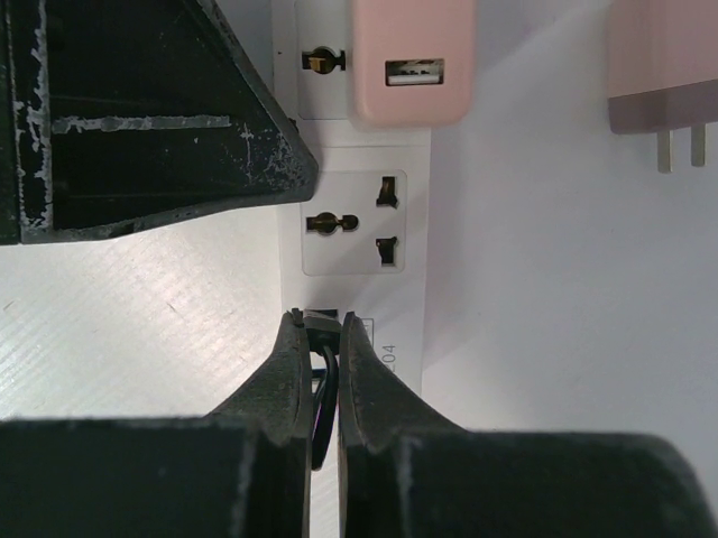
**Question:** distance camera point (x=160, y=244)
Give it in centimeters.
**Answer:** 18.0 cm

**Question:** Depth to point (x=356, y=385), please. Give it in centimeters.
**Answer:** 9.2 cm

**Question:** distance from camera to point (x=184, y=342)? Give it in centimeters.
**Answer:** 19.2 cm

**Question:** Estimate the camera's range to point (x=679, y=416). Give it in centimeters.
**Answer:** 22.7 cm

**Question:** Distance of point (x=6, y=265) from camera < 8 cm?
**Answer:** no

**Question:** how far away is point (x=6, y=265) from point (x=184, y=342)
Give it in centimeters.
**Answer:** 7.3 cm

